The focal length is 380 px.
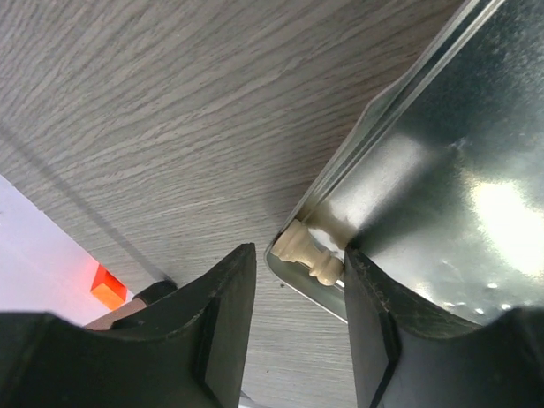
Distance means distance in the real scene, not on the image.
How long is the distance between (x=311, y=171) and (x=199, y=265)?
0.114m

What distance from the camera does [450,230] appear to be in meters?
0.120

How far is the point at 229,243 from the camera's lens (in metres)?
0.189

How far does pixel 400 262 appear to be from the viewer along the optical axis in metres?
0.141

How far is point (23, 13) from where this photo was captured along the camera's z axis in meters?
0.145

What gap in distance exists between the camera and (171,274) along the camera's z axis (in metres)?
0.246

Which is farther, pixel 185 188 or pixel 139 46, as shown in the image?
pixel 185 188

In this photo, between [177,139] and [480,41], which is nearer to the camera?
[480,41]

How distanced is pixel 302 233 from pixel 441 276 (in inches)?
2.13

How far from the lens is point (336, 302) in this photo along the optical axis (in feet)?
0.545

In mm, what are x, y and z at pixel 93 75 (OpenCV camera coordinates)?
(-67, -49, 151)

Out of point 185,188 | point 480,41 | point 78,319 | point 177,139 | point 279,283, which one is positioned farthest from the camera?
point 78,319

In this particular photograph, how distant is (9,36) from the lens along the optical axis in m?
0.158

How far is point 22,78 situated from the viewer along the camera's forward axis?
0.174m

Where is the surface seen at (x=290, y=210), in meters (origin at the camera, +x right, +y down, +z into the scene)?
(0.008, 0.003, 0.152)

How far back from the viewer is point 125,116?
15.9cm

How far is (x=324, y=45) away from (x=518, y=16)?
4.5 cm

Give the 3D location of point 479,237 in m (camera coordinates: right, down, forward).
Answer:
(0.067, 0.011, 0.117)

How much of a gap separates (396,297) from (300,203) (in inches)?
2.18

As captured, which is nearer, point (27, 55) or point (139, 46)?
point (139, 46)

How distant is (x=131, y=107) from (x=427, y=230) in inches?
4.73

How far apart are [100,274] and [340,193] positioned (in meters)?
0.275

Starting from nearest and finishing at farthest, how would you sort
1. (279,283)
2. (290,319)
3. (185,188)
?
(185,188), (279,283), (290,319)
